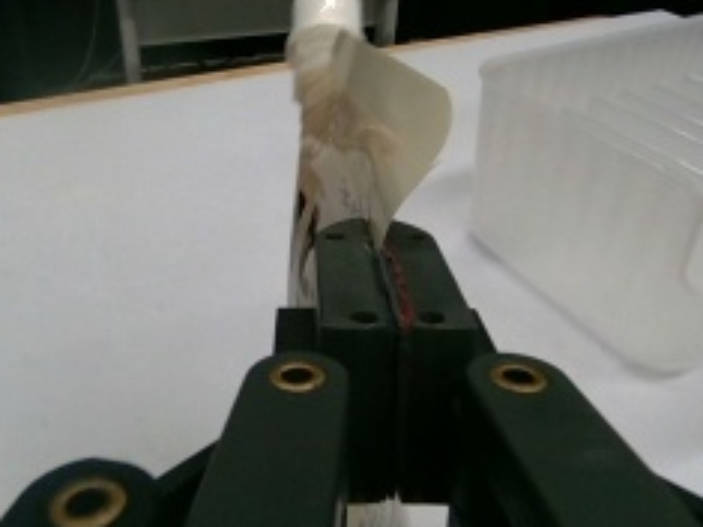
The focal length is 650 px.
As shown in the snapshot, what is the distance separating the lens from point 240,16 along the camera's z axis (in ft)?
5.848

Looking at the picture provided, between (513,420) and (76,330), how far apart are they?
249mm

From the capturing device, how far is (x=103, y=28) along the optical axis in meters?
1.644

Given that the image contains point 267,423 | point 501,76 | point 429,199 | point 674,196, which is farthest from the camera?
point 429,199

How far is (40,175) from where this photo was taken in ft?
1.215

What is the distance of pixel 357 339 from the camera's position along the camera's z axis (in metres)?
0.081

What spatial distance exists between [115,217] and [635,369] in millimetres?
264

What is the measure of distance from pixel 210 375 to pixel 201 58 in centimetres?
178.1

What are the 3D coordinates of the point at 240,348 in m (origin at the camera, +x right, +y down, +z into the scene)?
(-0.048, 0.036, 0.276)

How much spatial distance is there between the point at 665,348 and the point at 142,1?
5.529 ft

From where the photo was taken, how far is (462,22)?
208.8 cm

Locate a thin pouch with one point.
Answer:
(348, 160)

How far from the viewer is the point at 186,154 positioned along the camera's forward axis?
400mm

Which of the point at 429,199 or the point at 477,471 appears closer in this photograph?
the point at 477,471

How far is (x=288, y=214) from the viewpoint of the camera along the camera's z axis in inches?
14.09

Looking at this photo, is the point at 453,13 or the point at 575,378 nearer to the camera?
the point at 575,378

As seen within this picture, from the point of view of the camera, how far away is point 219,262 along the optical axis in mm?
321

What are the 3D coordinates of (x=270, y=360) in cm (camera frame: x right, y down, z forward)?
(-1.0, 1.1, 7.6)
